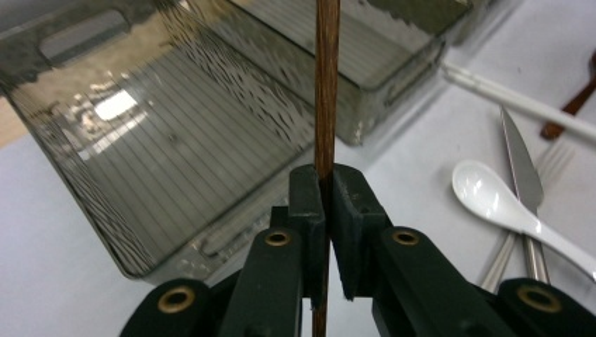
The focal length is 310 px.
What distance is point [495, 17] from the camera at?
A: 10.6 inches
B: 7.4 inches
C: 5.2 inches
D: 15.0 inches
D
Distance from point [495, 17] to point [146, 229]?
A: 32.9 inches
B: 18.2 inches
B
Determine whether point [295, 139] or point [406, 281] is closer to the camera.
A: point [406, 281]
B: point [295, 139]
A
Would point [146, 229] be farther from the viewpoint than point [422, 30]?
A: No
B: Yes
A
How much distance lies between point [37, 268] and point [575, 267], point to point?
A: 16.4 inches
B: 8.4 inches
A
Where along the depth axis is point [37, 268], counting from the camera?
A: 9.2 inches
B: 38.2 inches
C: 14.8 inches
D: 23.8 inches
A
How much distance separates the camera from point [575, 267]?
A: 9.3 inches
B: 17.9 inches
C: 34.6 inches
D: 66.8 inches
A
Quick check: how far is point [422, 30] from point [295, 139]?
A: 3.8 inches
B: 7.4 inches
B
